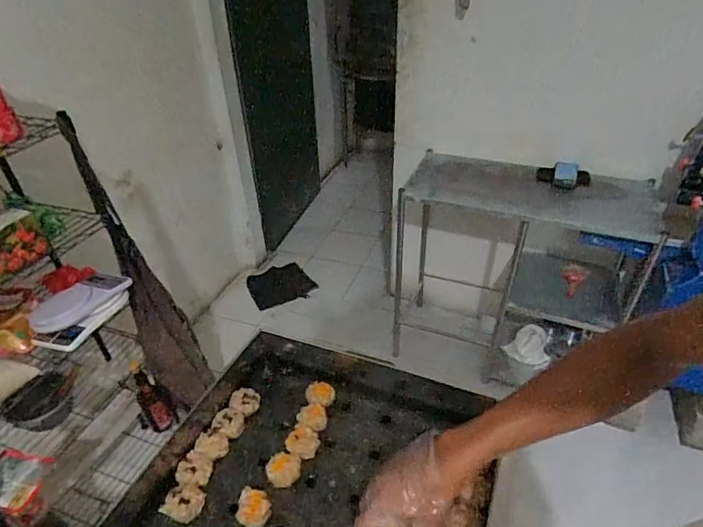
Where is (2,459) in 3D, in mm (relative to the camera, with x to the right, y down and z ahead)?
(-820, 460, 1092)

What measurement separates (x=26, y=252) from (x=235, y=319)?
4.307 ft

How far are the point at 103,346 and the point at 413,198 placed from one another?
1104 mm

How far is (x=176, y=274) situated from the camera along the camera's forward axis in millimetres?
2180

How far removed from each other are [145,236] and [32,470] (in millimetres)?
1110

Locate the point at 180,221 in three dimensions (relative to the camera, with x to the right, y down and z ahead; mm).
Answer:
(-740, -179, 2038)

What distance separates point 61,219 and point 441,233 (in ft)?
4.586

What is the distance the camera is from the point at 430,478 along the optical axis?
1.612ft

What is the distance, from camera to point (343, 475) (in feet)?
2.054

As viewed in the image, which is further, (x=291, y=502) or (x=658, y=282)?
(x=658, y=282)

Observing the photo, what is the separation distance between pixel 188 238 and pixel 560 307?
1585 mm

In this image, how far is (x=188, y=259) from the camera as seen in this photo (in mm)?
2177

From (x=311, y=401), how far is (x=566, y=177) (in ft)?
4.636

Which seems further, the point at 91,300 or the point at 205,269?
the point at 205,269

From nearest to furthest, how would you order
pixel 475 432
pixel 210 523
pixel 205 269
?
pixel 475 432, pixel 210 523, pixel 205 269

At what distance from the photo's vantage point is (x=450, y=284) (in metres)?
2.166

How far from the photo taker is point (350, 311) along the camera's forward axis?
2.380 m

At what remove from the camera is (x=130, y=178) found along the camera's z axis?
5.471ft

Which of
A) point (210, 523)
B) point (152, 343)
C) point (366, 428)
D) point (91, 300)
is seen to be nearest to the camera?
point (210, 523)

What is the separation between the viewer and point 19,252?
0.935m

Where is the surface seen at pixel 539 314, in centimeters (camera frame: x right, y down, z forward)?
(69.3, 18.9, 170.9)

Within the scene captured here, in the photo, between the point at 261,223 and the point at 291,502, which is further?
the point at 261,223

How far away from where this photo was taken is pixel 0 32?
4.135ft
